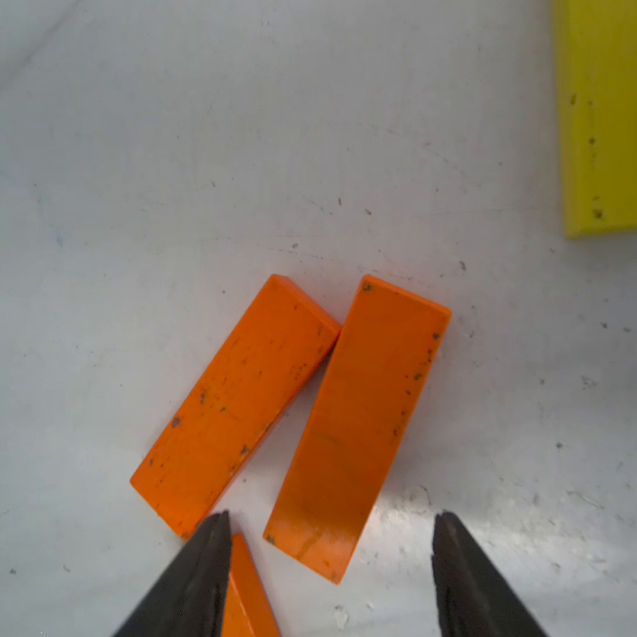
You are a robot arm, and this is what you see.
[request] Is the yellow block @ [629, 92] sitting left or right of the fingertips?
a) right
b) left
[reply] a
[request] image from the wrist: is it up or down to get on the yellow block @ [629, 92]
a) down
b) up
[reply] b
[request] In gripper-forward terms, how far away is the yellow block @ [629, 92] from the tips?
a) 5.5 centimeters
b) 1.7 centimeters
c) 9.7 centimeters
d) 3.1 centimeters
[reply] a
